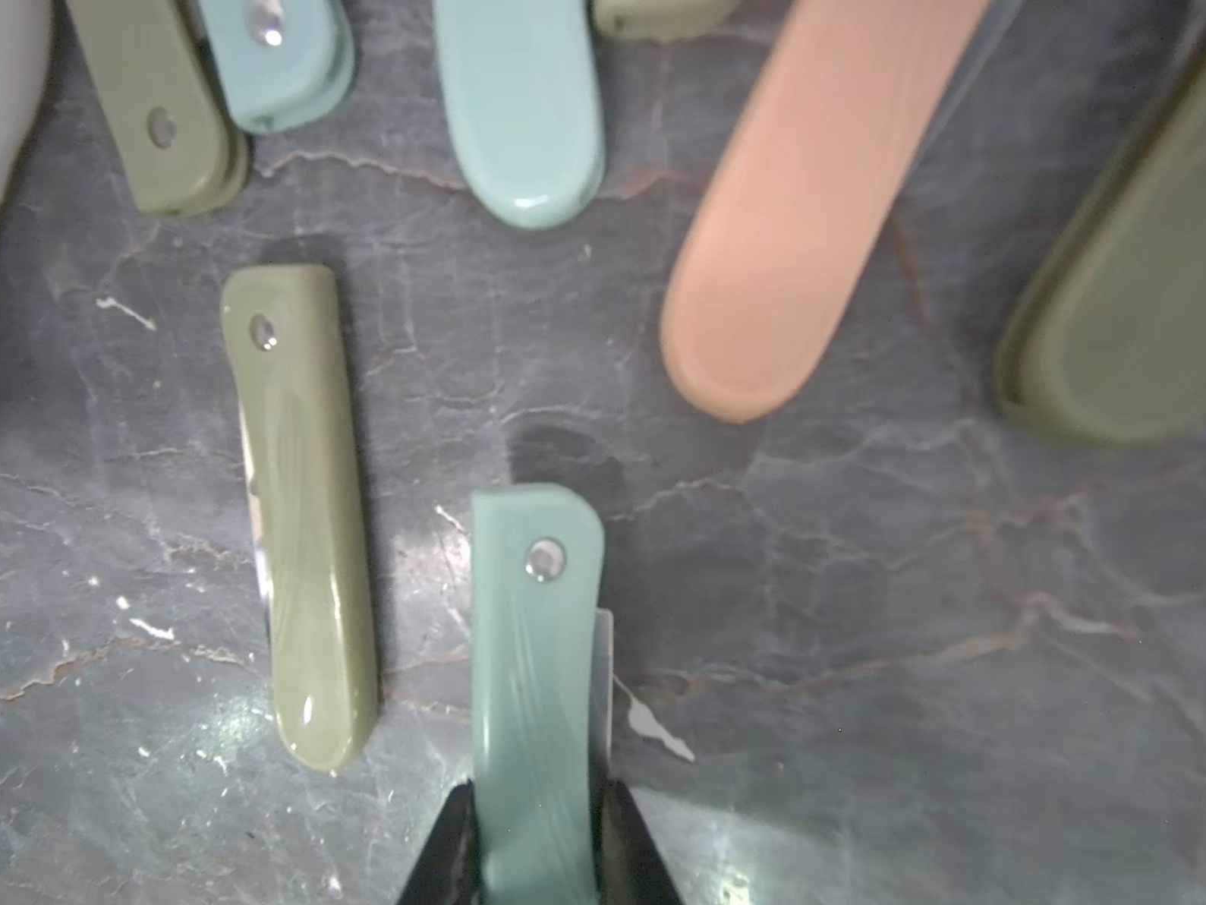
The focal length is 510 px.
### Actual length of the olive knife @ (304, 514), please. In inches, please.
It measures roughly 3.8 inches.

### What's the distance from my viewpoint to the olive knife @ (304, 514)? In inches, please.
I'd estimate 3.8 inches.

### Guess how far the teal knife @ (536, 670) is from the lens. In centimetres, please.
Estimated at 8.3 centimetres.

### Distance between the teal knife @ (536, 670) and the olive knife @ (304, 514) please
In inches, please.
Close to 2.0 inches.

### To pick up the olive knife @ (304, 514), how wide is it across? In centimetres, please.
Looks like 2.4 centimetres.

